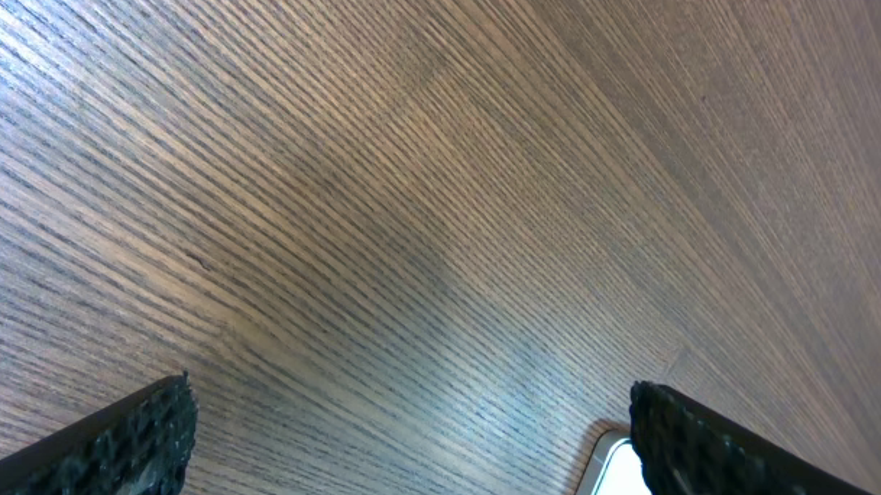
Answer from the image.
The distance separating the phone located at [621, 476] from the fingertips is 141 mm.
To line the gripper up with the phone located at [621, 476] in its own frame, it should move 82 mm to the right and 98 mm down.
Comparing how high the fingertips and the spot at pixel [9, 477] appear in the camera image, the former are higher.
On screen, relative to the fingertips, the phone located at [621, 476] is lower.
